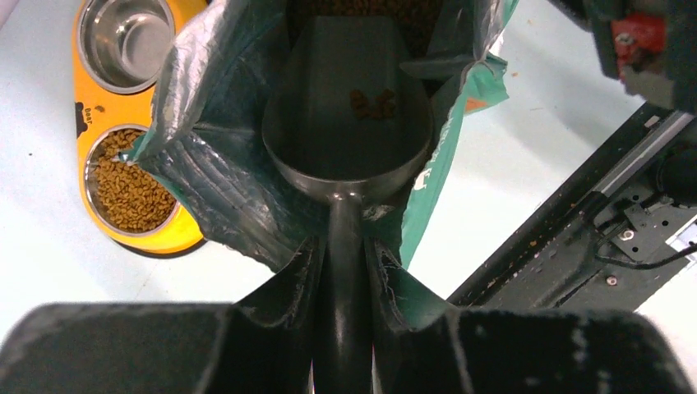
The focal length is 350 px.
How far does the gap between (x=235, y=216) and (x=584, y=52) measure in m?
0.425

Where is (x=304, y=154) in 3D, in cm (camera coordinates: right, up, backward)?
(-2.0, 1.9, -15.4)

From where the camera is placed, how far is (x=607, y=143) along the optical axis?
398 mm

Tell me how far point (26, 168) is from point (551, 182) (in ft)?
2.340

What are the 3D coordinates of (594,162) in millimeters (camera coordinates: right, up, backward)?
(279, 40, -402)

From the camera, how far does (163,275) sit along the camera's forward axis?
0.490m

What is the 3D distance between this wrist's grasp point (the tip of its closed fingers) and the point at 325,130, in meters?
0.053

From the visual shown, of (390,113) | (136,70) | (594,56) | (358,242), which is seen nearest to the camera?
(358,242)

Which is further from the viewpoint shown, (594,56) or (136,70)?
(136,70)

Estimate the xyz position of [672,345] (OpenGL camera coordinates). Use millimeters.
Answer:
(360, -166, -393)

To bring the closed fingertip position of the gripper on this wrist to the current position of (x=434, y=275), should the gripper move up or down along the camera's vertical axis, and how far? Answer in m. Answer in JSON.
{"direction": "down", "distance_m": 0.077}

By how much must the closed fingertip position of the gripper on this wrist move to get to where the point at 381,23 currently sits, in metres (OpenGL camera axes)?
(0.017, 0.107, -0.029)

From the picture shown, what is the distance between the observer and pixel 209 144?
12.4cm

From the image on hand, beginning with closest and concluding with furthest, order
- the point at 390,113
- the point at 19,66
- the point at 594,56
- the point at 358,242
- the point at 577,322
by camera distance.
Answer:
the point at 577,322 < the point at 358,242 < the point at 390,113 < the point at 594,56 < the point at 19,66

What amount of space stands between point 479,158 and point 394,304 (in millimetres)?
370

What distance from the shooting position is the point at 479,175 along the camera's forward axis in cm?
41.5

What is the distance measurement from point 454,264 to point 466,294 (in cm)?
4.0

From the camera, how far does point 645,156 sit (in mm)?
382

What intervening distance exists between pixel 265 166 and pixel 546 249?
0.376m

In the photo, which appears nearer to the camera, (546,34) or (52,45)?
(546,34)

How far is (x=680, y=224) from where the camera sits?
378 mm

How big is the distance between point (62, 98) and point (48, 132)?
0.176 ft

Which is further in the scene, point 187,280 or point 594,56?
point 187,280

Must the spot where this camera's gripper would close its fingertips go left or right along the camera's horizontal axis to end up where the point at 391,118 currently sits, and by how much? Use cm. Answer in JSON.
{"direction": "right", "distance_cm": 2.1}

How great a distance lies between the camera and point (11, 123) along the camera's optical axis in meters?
0.510

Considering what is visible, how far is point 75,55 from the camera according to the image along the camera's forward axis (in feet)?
1.433

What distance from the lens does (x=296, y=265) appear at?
0.348ft
